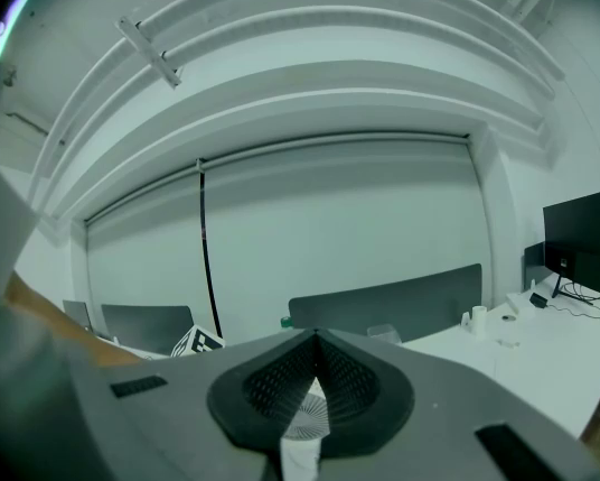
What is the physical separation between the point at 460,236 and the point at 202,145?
1501 millimetres

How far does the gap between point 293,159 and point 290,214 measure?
1.001ft

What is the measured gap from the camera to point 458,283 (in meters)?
0.467

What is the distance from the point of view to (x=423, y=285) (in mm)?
486

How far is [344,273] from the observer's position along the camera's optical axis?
78.2cm

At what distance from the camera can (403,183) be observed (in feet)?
2.541

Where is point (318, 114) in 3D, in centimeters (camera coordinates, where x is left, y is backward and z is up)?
(-7.3, -69.9, 59.5)

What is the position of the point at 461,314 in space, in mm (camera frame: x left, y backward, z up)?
(-637, -458, -293)

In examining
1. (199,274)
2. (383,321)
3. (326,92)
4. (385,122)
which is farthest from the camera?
(199,274)

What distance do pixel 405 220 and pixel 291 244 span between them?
59.5cm

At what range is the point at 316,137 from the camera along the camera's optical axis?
835mm

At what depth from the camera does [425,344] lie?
437 millimetres

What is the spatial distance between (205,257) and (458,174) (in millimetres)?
1566

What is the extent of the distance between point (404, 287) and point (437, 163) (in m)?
0.803

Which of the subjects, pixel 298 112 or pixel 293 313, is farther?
pixel 298 112

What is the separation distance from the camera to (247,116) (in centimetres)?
69.9

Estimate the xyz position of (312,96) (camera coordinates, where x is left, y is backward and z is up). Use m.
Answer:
(-0.042, -0.662, 0.673)

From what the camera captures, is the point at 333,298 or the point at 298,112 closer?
the point at 333,298

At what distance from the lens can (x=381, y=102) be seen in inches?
24.33

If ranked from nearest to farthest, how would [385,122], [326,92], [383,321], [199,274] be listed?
[383,321] < [326,92] < [385,122] < [199,274]

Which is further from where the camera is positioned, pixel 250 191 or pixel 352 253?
pixel 250 191

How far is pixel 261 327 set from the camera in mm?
821

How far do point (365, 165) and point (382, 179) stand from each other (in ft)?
0.387
